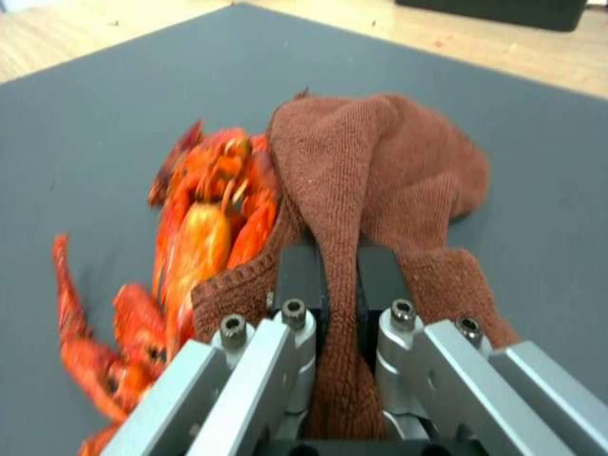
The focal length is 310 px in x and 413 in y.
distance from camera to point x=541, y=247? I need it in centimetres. Roughly 16.5 centimetres from the viewpoint.
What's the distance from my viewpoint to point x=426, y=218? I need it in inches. Approximately 5.7 inches.
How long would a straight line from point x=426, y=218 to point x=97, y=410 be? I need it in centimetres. I get 15.2 centimetres.
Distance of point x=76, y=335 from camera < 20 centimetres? Yep.
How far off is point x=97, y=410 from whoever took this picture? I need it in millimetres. It's roughly 121 millimetres from the lens.
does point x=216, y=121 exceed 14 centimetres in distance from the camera Yep.
